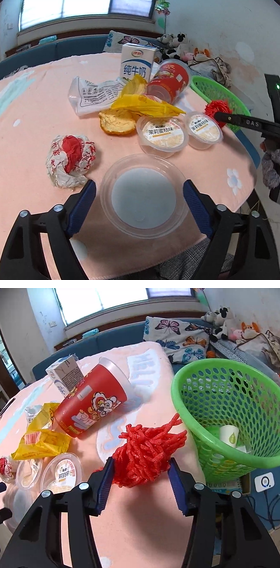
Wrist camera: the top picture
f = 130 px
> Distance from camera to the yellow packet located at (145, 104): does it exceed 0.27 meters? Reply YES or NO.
NO
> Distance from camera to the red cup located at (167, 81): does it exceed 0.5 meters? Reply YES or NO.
NO
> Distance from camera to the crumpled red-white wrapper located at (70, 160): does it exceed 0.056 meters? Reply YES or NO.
YES
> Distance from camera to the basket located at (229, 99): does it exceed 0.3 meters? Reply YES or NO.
YES
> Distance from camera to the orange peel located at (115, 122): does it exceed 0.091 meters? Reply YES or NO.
YES
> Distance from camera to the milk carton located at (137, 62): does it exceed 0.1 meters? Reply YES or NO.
YES
